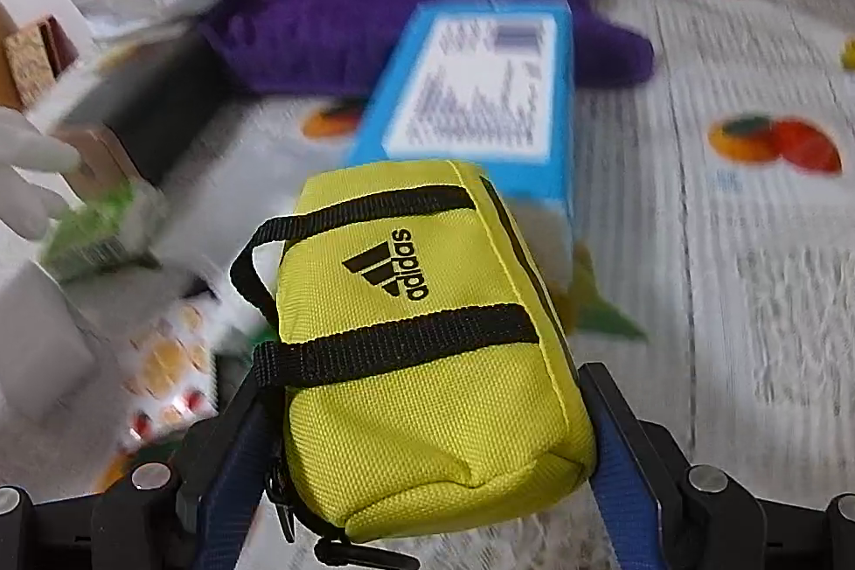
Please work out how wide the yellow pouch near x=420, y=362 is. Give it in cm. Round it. 6
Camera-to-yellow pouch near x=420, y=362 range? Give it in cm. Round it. 10
